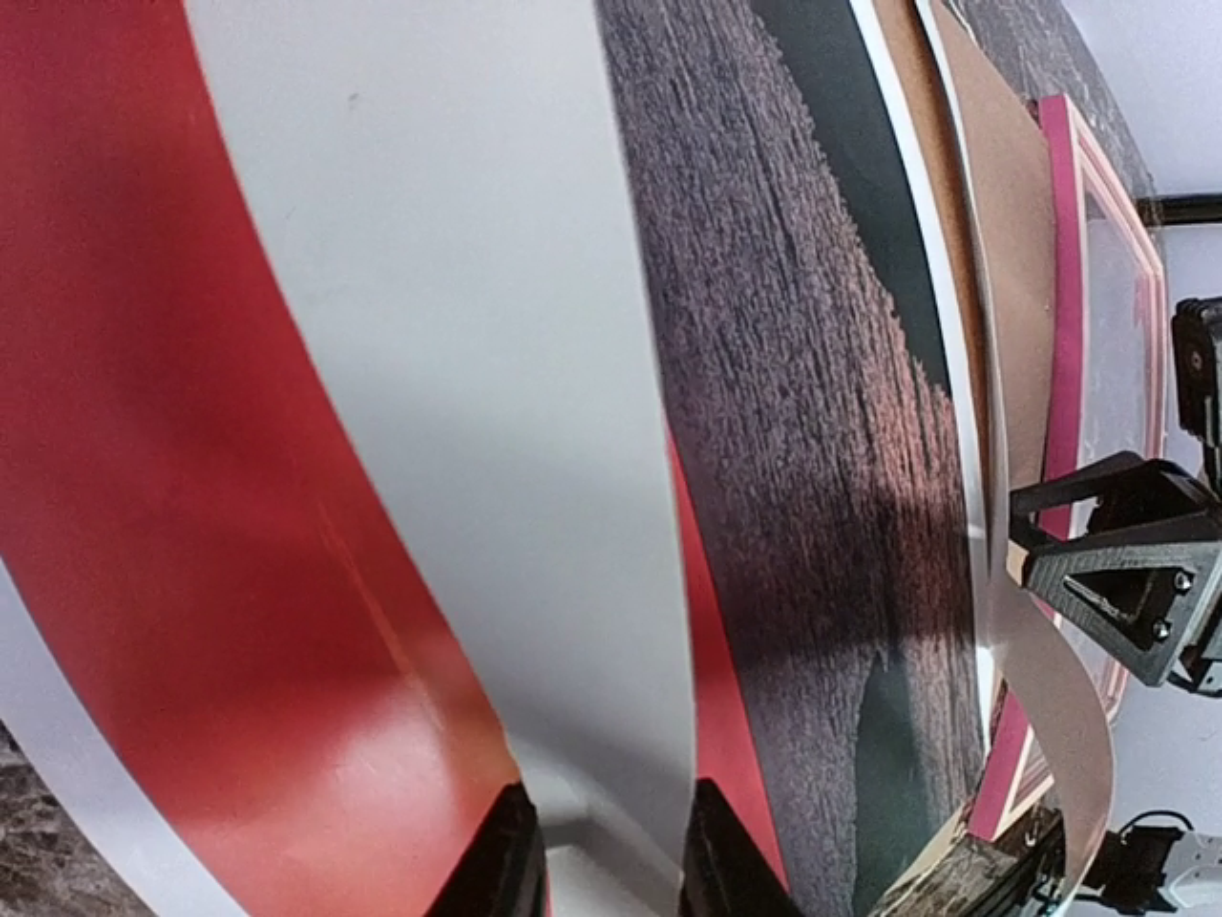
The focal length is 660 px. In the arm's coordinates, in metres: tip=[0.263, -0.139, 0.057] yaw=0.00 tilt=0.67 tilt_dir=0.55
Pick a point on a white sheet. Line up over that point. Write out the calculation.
White sheet: at (516, 383)
Spot straight below the gripper: (495, 712)
Offset right in the image ≈ 0.007 m
Offset up in the image ≈ 0.067 m
Image right, in the arm's axes = (cos(yaw), sin(yaw)) = (cos(0.00), sin(0.00)) = (1.000, 0.000)
Image up, in the arm's axes = (-sin(yaw), cos(yaw)) = (0.000, 1.000)
Move = offset right × image right + offset up × image up = 0.007 × (1.000, 0.000) + 0.067 × (0.000, 1.000) = (0.007, 0.067) m
New position = tip + move = (0.263, -0.139) + (0.007, 0.067) = (0.270, -0.072) m
Length of the move = √(0.007² + 0.067²) = 0.067 m
Lined up before the move (within 0.02 m)? 0.067 ≥ 0.02, so no
